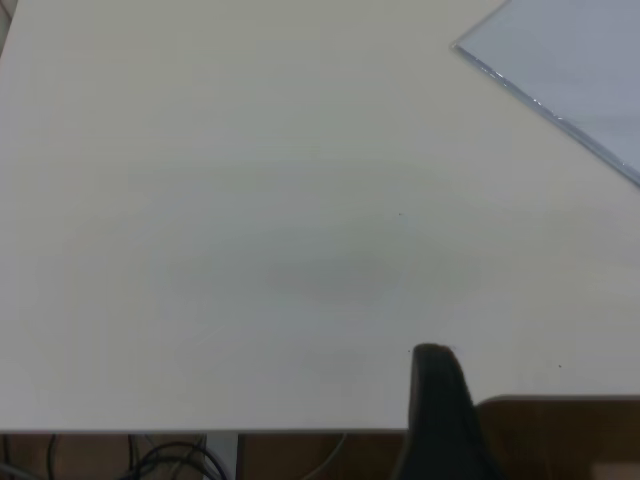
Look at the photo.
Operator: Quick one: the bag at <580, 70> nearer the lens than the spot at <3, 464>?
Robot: yes
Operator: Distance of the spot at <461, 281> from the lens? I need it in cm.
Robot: 49.3 centimeters
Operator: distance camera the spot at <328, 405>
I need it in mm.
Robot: 451 millimeters
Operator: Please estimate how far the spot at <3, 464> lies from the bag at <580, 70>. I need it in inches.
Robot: 49.0 inches
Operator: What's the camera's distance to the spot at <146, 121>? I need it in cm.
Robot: 56.9 centimeters
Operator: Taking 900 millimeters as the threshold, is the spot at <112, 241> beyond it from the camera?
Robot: no
